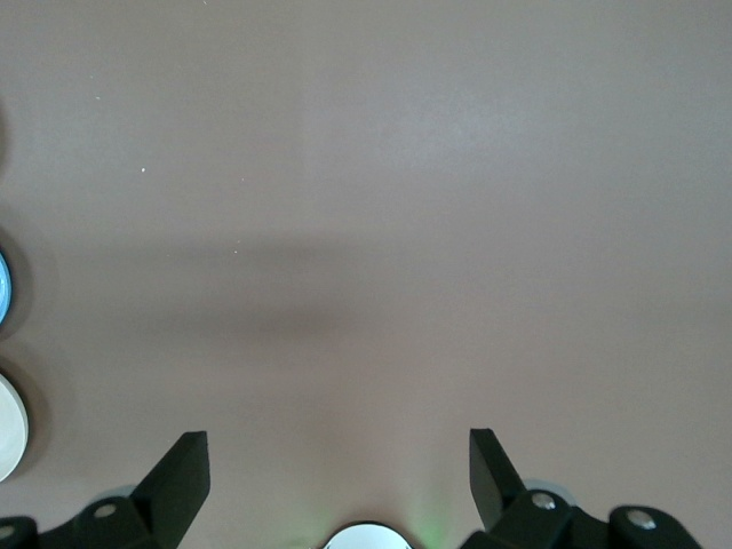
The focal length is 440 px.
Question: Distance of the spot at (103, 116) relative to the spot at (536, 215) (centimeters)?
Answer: It comes to 57.9 cm.

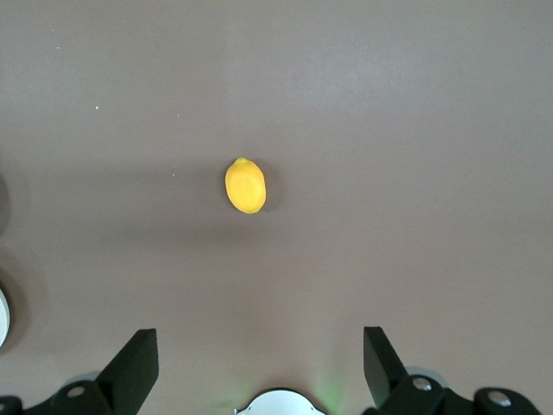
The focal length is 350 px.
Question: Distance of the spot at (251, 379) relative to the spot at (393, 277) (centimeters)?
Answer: It comes to 34.4 cm.

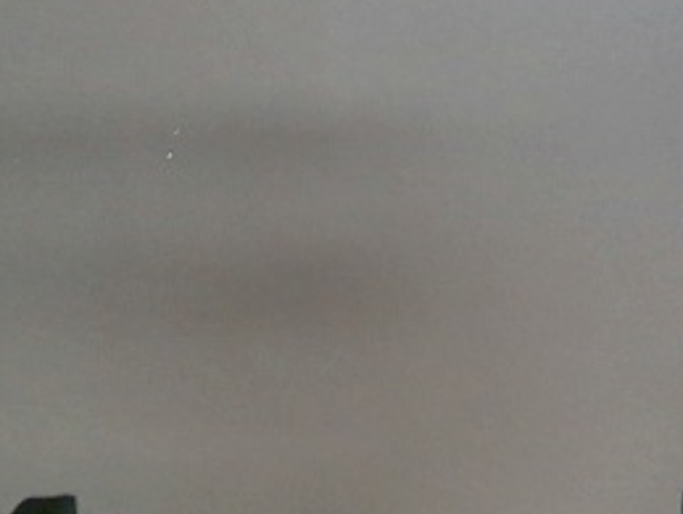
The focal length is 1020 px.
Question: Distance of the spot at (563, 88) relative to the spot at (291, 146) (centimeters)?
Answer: It comes to 16.5 cm.

